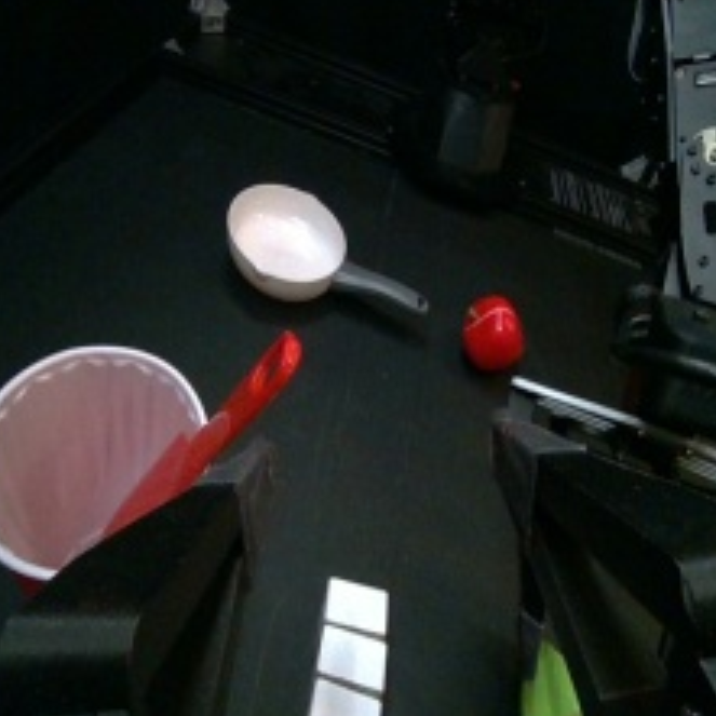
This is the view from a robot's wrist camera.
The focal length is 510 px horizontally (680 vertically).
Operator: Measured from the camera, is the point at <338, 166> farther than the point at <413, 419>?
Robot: Yes.
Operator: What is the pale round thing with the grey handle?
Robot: A small pan
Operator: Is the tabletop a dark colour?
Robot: Yes, the tabletop is black.
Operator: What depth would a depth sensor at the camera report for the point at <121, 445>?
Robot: Close to 0.28 m.
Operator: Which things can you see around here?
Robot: I can see a small pan, a shiny red round object, a cup with a red utensil in it, a row of white squares, something green and the black gripper fingers.
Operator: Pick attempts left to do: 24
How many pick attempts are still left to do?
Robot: There are 24 pick attempts left to do.
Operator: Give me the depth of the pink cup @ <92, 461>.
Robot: 0.28 m, roughly.
